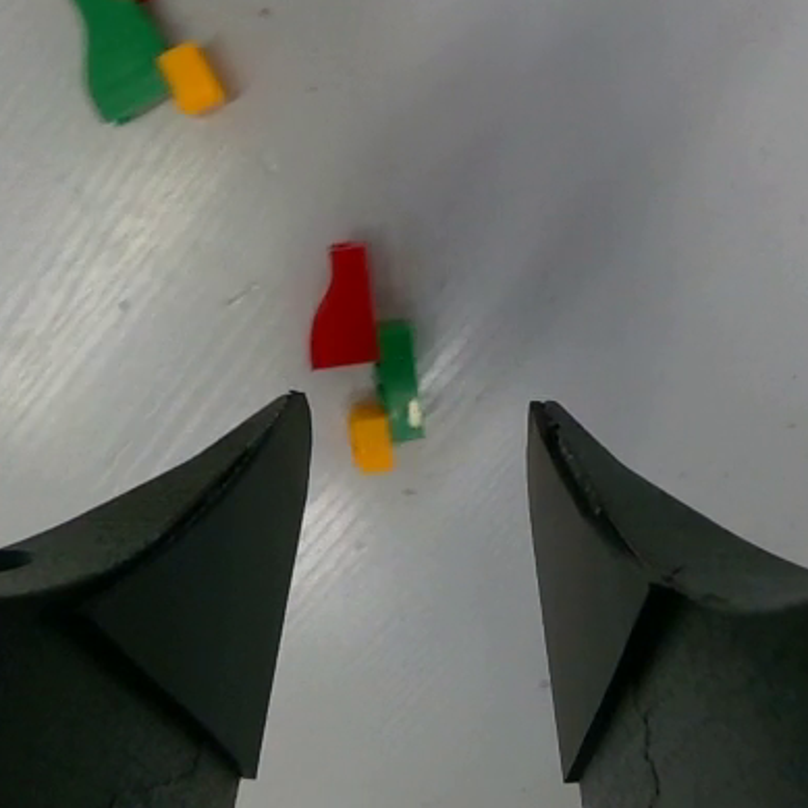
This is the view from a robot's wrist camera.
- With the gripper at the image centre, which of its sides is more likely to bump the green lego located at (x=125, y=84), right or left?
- Left.
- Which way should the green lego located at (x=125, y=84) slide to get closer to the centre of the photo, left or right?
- Right.
